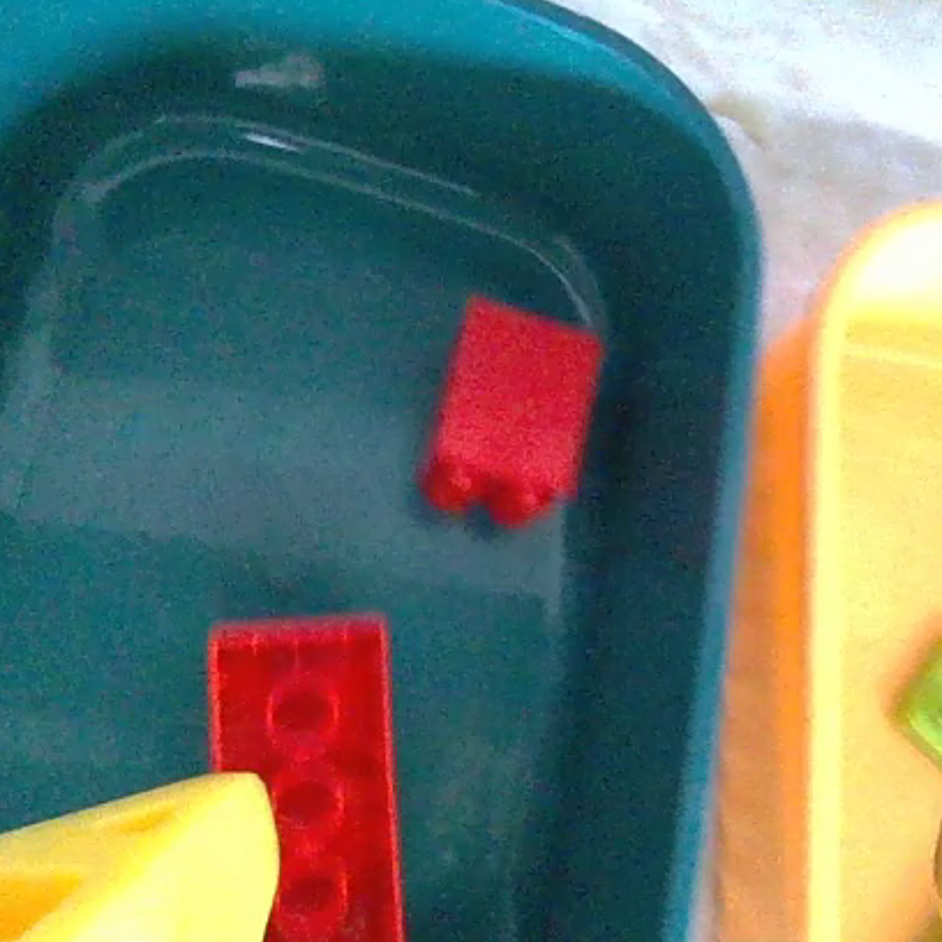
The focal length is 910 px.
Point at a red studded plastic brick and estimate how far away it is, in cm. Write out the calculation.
Location: (525, 370)
Edges: (492, 512), (539, 317)
Span in pixels = sqrt((539 - 492)^2 + (512 - 317)^2) = 201 px
Physical span ≈ 4.7 cm
Depth = focal length * physical span / span in pixels = 910 * 4.7 / 201 = 21.3 cm
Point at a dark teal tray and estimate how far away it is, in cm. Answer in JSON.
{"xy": [206, 176], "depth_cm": 21.9}
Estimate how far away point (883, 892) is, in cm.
24.3
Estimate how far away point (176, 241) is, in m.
0.215
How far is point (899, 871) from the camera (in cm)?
24.6
